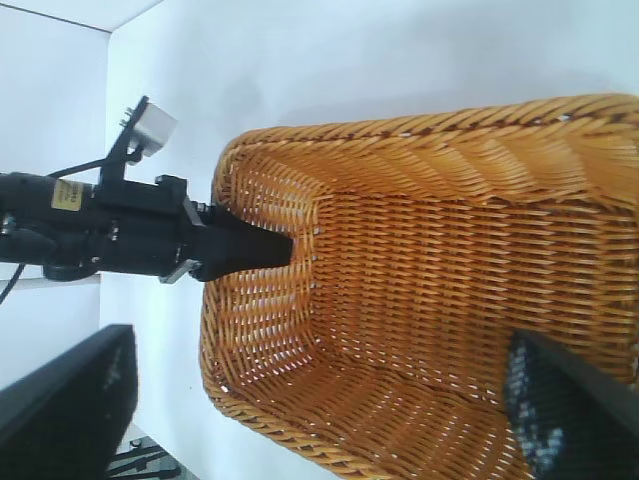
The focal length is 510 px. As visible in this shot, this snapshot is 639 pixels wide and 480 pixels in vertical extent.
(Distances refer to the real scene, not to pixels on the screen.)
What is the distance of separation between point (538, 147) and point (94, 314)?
763mm

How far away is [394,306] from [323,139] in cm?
12.7

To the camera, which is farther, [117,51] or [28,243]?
[117,51]

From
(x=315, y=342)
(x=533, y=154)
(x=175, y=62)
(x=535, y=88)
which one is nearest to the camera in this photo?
(x=533, y=154)

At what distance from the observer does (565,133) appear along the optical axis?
193 millimetres

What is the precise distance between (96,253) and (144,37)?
0.423 m

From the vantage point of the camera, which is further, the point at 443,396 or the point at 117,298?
the point at 117,298

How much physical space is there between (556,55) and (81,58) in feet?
2.249

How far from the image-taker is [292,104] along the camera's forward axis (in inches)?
16.95

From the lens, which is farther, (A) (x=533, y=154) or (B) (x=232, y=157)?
(B) (x=232, y=157)

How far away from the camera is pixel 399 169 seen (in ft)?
0.949

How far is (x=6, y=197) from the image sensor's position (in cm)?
26.8

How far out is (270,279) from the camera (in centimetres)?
38.4

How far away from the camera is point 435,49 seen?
1.112ft

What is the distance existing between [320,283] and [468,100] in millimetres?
168

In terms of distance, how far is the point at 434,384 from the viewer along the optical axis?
321mm

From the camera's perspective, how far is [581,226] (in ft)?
0.874

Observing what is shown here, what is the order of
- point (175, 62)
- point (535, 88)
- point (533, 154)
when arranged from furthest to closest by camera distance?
point (175, 62)
point (535, 88)
point (533, 154)

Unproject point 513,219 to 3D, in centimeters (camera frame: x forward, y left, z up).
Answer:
(29.2, -10.8, 0.5)

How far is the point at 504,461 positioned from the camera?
0.854ft

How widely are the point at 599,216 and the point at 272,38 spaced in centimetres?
31.4

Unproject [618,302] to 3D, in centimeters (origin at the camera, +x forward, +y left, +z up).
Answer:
(25.4, -14.5, -3.6)

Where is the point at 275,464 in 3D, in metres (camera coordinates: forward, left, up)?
(0.432, 0.040, -0.198)
